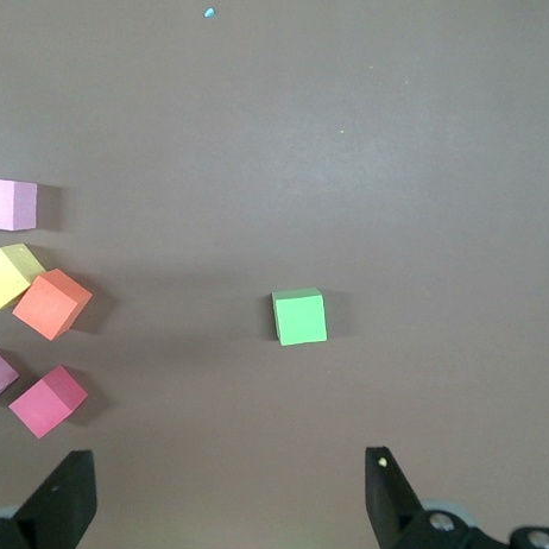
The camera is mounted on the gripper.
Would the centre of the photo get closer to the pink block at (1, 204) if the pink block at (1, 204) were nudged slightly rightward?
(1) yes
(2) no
1

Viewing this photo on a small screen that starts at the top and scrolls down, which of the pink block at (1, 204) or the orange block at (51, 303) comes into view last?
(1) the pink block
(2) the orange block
2

